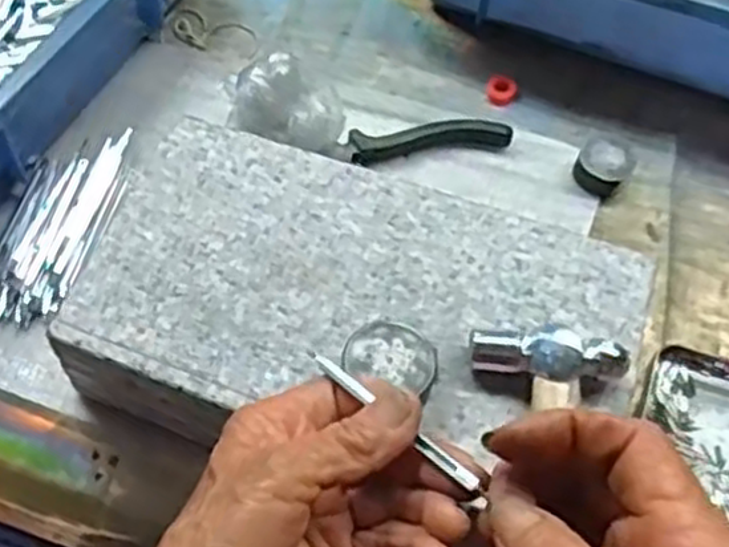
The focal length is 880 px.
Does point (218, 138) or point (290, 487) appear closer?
point (290, 487)

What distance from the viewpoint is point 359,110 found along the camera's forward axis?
55.2cm

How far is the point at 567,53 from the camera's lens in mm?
601

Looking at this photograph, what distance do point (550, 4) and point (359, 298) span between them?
0.889ft

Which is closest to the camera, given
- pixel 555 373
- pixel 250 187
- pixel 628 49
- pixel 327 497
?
pixel 327 497

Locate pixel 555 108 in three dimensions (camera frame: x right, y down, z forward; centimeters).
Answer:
(11.6, -10.2, 57.3)

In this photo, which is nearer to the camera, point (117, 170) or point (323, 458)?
point (323, 458)

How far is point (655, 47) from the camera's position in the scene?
570 mm

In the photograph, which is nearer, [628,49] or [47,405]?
[47,405]

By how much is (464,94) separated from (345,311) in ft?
0.748

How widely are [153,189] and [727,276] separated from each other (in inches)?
12.30

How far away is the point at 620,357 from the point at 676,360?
4.51 inches

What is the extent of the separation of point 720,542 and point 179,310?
0.241 metres

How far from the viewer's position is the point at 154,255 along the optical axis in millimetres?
413

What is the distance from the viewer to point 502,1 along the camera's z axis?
1.900 feet

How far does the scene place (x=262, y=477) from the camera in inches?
10.55

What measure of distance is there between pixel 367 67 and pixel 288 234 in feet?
0.657

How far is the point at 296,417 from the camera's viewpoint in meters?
0.309

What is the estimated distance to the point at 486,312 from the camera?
40.7 cm

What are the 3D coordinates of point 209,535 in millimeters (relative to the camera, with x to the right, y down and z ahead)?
(-47, 79, 260)

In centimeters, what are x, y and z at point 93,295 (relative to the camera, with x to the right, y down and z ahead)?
(-12.7, 1.0, 40.0)

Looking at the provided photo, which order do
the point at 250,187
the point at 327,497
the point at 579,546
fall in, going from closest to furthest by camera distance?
the point at 579,546, the point at 327,497, the point at 250,187

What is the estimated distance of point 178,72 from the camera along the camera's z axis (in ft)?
1.892
